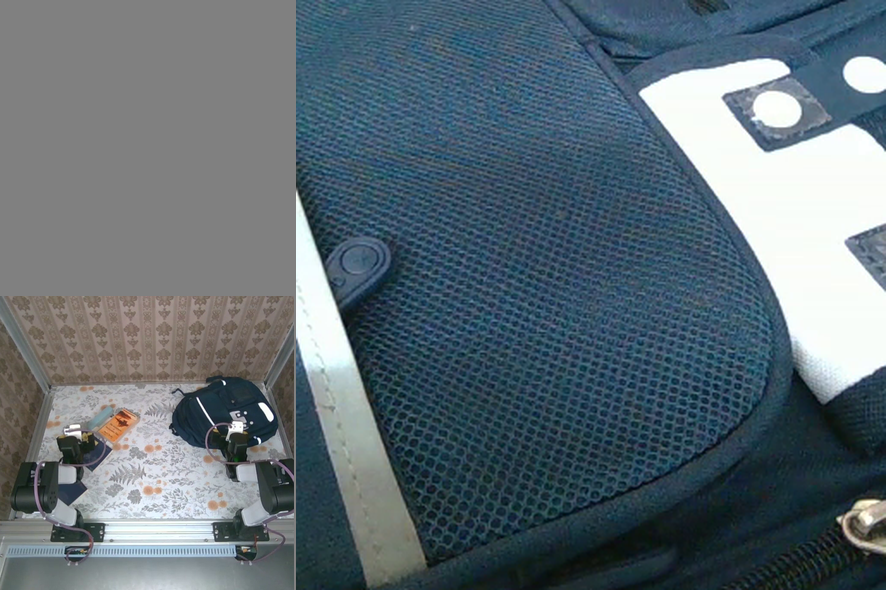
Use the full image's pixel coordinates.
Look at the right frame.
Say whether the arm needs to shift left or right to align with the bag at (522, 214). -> left
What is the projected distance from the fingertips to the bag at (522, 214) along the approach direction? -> 8.1 centimetres
